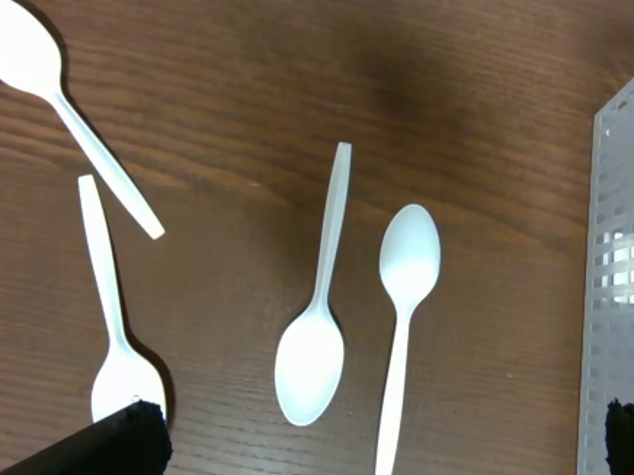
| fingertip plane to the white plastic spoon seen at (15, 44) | 23 cm |
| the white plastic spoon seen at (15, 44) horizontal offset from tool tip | 22 cm left |
